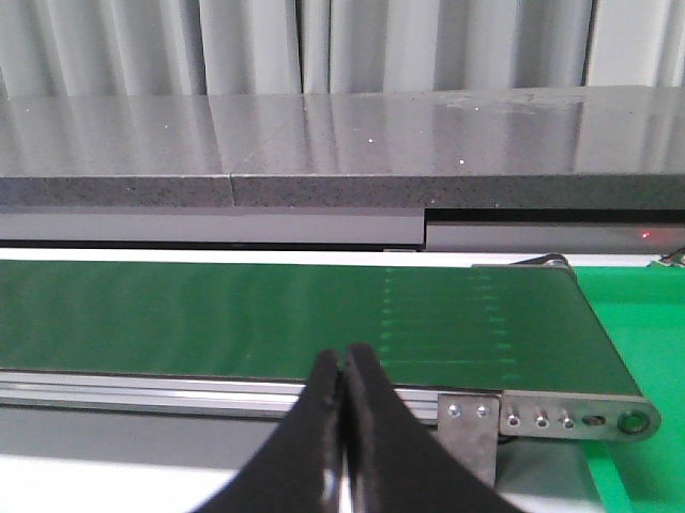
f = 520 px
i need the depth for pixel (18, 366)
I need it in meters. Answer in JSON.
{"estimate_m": 0.331}
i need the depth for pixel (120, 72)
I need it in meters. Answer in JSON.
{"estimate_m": 1.232}
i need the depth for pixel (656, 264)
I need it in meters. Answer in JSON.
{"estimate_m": 0.535}
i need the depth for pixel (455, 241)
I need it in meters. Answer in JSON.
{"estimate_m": 0.612}
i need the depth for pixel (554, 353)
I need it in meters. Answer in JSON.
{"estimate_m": 0.316}
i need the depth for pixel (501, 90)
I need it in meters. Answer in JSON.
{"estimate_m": 1.126}
